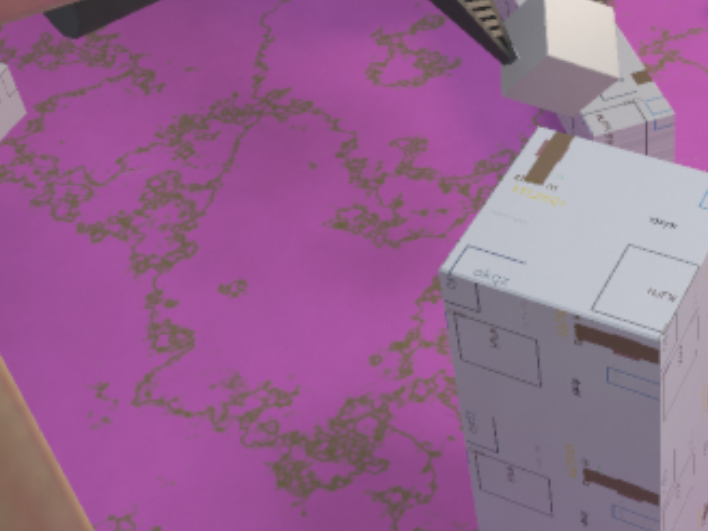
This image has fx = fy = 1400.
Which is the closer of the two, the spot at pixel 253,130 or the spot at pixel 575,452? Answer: The spot at pixel 575,452
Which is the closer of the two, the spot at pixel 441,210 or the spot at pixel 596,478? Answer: The spot at pixel 596,478
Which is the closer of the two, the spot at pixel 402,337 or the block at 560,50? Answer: The block at 560,50
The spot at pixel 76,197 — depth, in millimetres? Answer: 796 mm
